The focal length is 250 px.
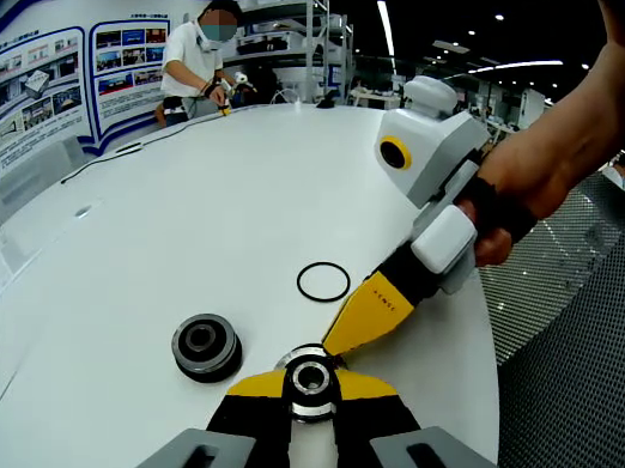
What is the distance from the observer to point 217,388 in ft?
0.404

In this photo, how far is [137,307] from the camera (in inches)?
6.64

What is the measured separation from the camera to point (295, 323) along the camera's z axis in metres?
0.167

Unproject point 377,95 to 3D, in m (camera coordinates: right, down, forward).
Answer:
(1.423, -3.061, 4.851)

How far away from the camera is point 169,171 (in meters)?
0.440

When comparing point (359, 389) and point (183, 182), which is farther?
point (183, 182)

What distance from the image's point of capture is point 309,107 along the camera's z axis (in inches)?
52.21

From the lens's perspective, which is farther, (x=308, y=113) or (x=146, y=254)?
(x=308, y=113)

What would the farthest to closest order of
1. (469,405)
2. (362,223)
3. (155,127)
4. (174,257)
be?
1. (155,127)
2. (362,223)
3. (174,257)
4. (469,405)

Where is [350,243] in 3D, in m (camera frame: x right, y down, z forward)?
(0.037, 0.009, 0.245)

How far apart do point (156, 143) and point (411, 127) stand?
898 millimetres

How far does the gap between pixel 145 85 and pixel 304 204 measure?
255.5cm

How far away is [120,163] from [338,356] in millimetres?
778

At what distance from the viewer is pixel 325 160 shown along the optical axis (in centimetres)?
45.7

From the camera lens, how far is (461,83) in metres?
4.742

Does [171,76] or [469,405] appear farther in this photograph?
[171,76]

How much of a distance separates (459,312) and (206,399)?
19.1 centimetres

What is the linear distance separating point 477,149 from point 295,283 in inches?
6.48

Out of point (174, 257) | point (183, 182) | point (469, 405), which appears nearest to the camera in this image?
point (469, 405)

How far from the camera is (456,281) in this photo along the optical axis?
13.2cm

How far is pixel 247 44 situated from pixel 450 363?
110.73 inches

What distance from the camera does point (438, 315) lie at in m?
0.170

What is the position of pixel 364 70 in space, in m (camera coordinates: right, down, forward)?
(1.206, -3.816, 4.914)
